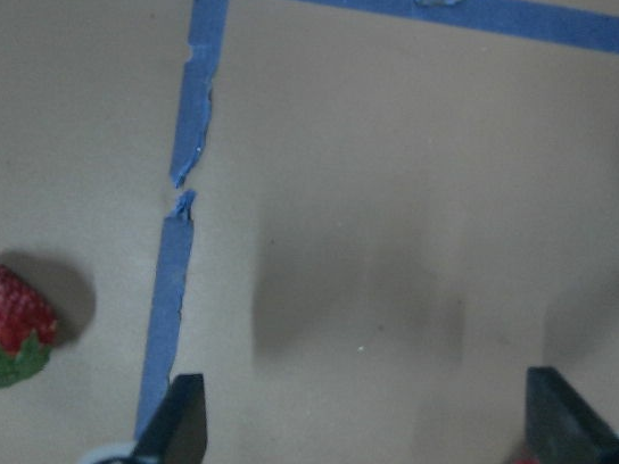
Q1. Could you work out the full three-part move from my fingertips to the strawberry?
A. left 10.1 cm; down 2.2 cm; back 1.1 cm
B. right 10.1 cm; down 2.2 cm; back 1.1 cm
C. left 10.1 cm; up 2.2 cm; back 1.1 cm
D. right 10.1 cm; up 2.2 cm; back 1.1 cm
A1. C.

